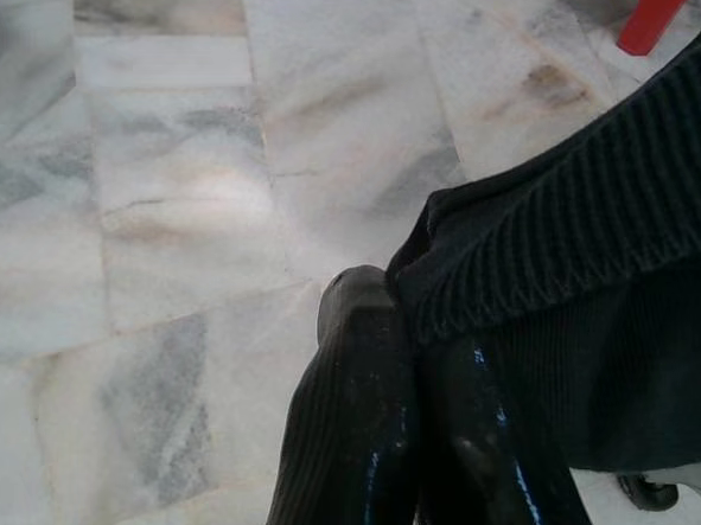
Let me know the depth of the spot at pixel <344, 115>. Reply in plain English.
The depth is 777 mm.
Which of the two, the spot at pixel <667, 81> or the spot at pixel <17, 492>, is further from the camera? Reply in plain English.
The more distant is the spot at pixel <17, 492>.
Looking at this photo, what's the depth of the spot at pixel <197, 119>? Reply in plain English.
Close to 770 mm.
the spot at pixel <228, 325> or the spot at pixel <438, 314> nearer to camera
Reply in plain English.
Going with the spot at pixel <438, 314>.
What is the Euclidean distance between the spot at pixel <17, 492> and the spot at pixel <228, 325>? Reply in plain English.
Around 329 mm.
